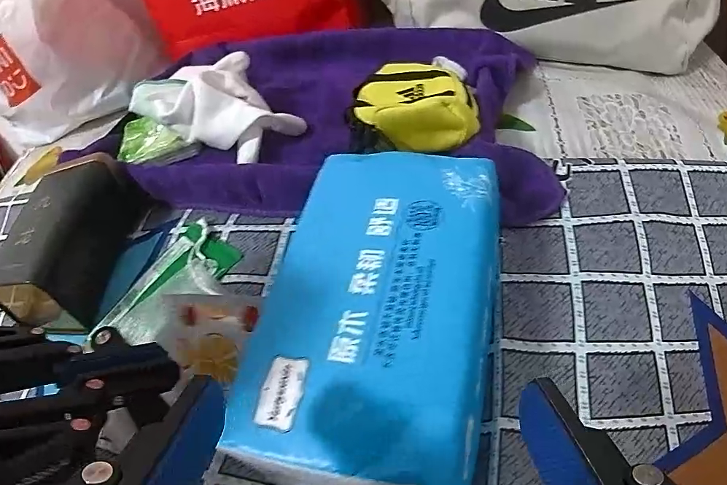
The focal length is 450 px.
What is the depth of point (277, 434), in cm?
14.1
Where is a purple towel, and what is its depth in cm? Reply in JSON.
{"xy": [308, 74], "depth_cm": 40.0}
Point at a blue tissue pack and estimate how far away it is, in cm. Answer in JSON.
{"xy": [361, 386], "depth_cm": 14.5}
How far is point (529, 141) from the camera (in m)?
0.298
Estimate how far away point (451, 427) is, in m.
0.134
